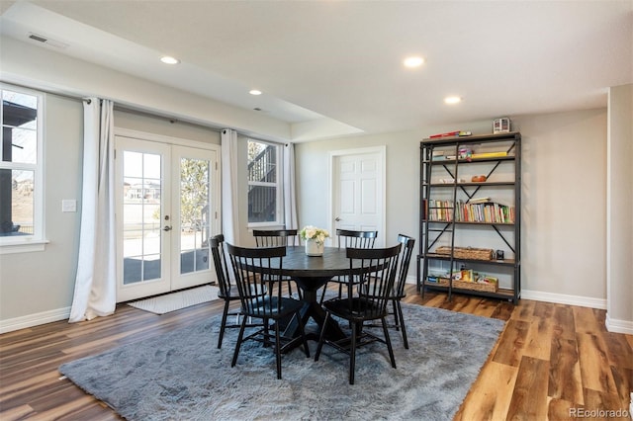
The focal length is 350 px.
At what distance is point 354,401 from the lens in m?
2.07

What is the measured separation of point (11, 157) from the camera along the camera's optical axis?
3.29 meters

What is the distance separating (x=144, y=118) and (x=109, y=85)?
66 centimetres

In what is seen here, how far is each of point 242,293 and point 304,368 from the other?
70 cm

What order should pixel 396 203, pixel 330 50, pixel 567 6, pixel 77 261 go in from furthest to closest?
pixel 396 203
pixel 77 261
pixel 330 50
pixel 567 6

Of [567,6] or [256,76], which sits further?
[256,76]

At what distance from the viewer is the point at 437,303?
422cm

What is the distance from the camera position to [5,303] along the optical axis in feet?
10.6

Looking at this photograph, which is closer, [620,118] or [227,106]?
[620,118]

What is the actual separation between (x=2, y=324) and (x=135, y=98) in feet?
8.45

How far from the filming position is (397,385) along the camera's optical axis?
7.38 ft

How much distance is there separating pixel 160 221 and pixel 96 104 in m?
1.56

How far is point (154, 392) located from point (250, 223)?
3.69m

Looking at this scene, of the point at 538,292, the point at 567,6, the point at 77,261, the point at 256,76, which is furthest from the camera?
the point at 538,292

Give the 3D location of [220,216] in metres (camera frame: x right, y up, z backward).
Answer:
(-1.45, -0.10, -5.22)

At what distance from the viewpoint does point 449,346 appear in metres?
2.89

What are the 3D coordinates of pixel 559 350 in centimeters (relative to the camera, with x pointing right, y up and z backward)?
(199, -115, -286)

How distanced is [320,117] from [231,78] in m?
2.79

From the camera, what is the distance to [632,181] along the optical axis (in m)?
3.28

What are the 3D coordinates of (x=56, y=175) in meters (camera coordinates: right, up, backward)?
(-2.64, 0.36, -3.54)

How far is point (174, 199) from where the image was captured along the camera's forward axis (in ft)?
15.3

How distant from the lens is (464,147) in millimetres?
4707

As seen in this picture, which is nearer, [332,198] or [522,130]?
[522,130]
